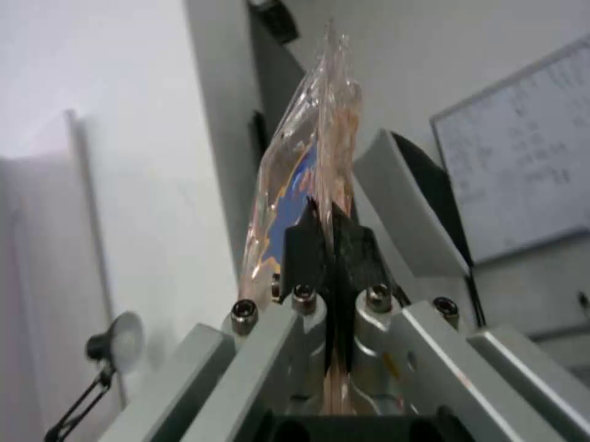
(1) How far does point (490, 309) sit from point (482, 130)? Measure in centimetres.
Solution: 110.7
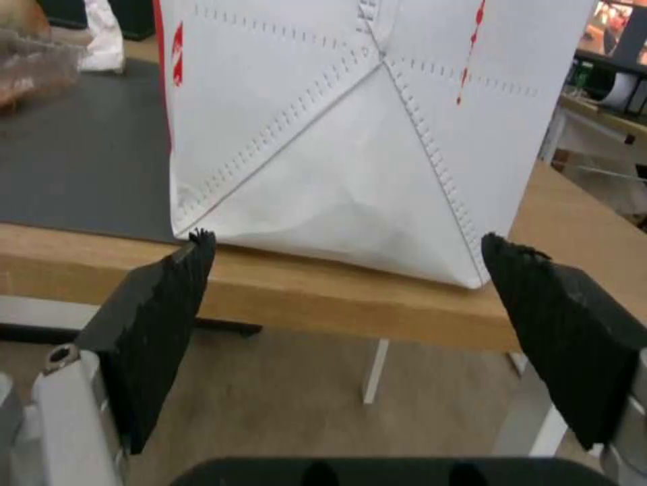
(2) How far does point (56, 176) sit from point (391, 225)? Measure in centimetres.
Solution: 24.0
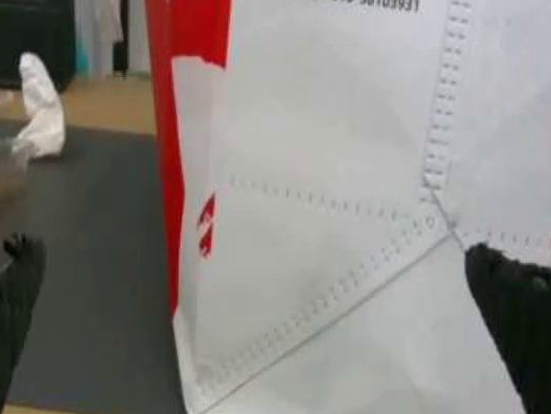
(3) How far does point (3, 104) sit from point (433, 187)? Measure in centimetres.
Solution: 58.9
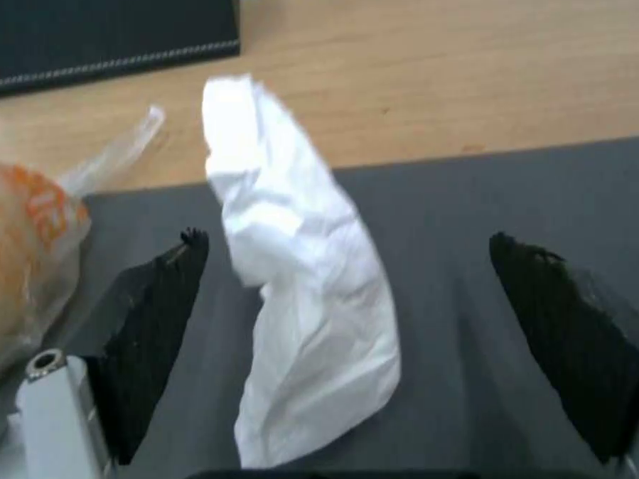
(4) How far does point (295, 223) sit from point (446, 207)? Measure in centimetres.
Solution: 11.0
